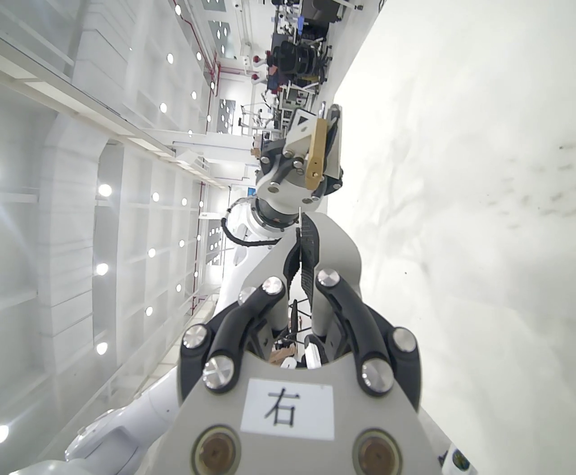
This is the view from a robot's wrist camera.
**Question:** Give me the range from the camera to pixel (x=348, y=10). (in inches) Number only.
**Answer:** 119.2

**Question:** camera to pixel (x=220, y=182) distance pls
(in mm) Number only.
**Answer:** 6320

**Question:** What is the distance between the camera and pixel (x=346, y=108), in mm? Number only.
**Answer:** 527

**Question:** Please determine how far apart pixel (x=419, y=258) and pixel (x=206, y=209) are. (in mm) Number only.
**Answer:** 6926

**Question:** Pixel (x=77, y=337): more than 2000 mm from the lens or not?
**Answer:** Yep.

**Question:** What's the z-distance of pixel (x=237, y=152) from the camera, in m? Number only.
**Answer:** 5.175

